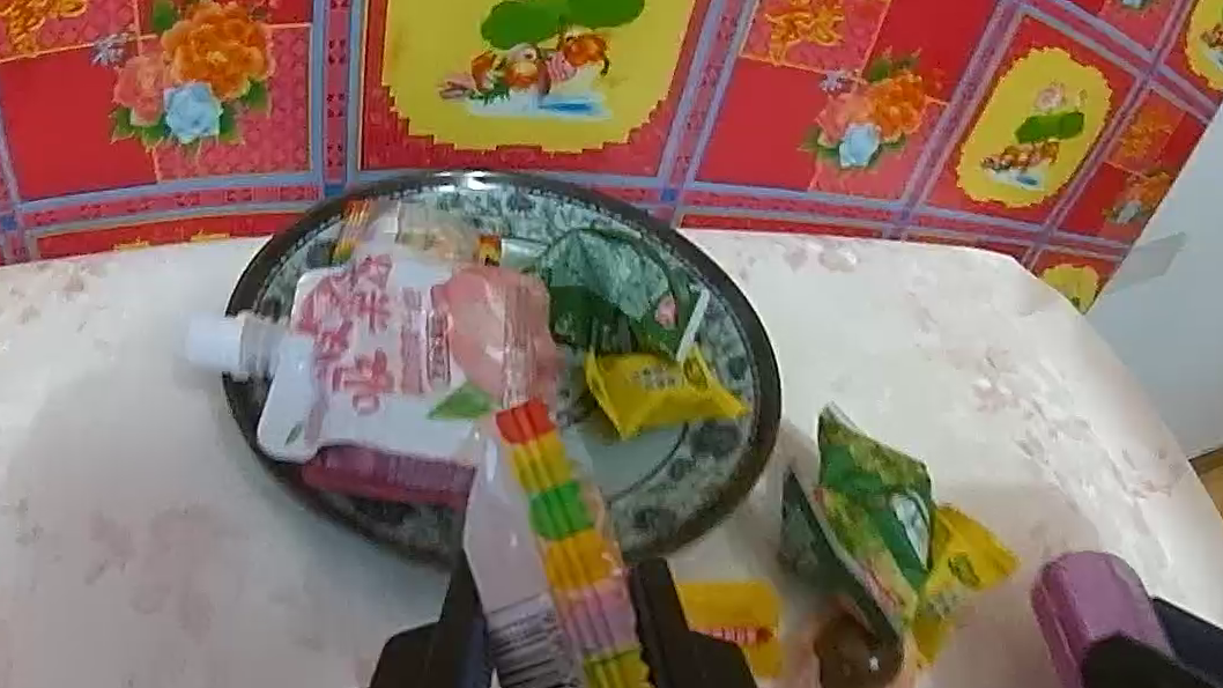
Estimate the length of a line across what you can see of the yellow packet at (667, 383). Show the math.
Actual span ≈ 3.8 cm
Edges: (595, 397), (714, 375)
Apparent span = sqrt((714 - 595)^2 + (397 - 375)^2) = 121 px
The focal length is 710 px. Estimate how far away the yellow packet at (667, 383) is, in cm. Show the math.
Depth = focal length * actual span / apparent span = 710 * 3.8 / 121 = 22.3 cm
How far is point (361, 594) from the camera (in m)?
0.171
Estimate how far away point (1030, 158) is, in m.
0.333
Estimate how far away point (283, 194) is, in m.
0.264
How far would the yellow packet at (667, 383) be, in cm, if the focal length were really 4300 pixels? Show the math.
Depth = focal length * actual span / apparent span = 4300 * 3.8 / 121 = 135.0 cm
